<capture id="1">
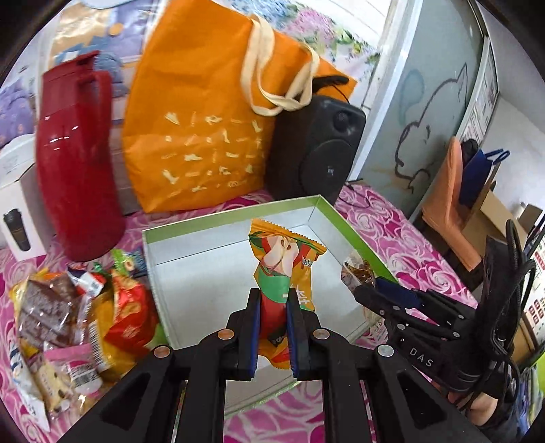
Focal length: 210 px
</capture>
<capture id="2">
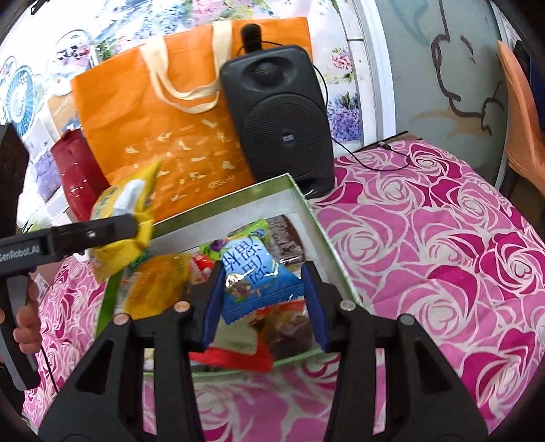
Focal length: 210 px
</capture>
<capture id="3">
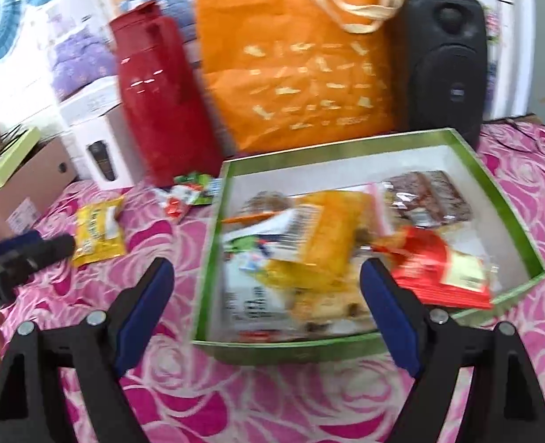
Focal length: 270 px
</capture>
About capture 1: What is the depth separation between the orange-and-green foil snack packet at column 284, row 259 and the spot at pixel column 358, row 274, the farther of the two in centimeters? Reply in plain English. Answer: Approximately 7.5 cm.
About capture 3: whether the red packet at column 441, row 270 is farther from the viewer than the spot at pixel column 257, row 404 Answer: no
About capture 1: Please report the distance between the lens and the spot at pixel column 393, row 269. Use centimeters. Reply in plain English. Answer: The depth is 37.9 cm.
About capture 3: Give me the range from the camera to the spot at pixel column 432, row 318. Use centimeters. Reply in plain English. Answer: The camera is 7.2 cm from the spot at pixel column 432, row 318.
